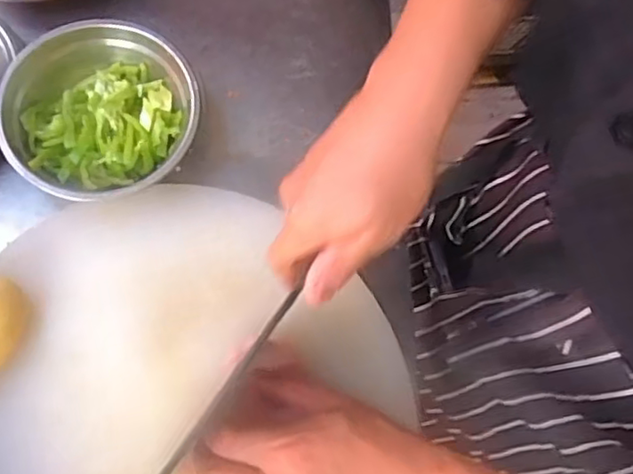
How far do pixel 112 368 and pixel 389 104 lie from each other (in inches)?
11.13

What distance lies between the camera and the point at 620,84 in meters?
0.30

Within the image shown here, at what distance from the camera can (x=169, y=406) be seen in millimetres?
451

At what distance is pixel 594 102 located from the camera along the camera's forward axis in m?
0.32

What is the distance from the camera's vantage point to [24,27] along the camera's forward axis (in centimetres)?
55.1

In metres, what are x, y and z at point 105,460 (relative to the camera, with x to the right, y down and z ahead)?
(-0.156, 0.164, 0.436)

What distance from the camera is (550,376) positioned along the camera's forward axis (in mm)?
501

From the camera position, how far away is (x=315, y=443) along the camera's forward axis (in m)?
0.40

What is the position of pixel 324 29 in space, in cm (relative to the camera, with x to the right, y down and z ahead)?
(0.5, -20.8, 61.1)

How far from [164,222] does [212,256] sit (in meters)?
0.05

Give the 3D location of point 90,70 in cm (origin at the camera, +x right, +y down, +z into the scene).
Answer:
(-22.0, -16.2, 55.4)

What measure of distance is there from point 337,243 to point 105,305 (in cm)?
21.0

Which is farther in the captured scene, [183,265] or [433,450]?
[183,265]

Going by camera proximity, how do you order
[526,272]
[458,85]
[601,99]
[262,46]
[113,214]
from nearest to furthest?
[601,99], [458,85], [526,272], [113,214], [262,46]

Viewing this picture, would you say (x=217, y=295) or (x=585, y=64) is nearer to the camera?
(x=585, y=64)

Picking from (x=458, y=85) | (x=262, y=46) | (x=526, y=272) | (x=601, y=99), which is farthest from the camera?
(x=262, y=46)

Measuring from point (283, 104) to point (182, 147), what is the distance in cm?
12.0

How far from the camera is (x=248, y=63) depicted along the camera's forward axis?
57.5 centimetres

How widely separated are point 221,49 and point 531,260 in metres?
0.33

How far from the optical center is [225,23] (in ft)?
1.94

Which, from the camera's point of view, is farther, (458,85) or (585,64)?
(458,85)

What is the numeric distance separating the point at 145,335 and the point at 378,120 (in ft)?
0.81

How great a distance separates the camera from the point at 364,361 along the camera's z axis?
1.610 feet
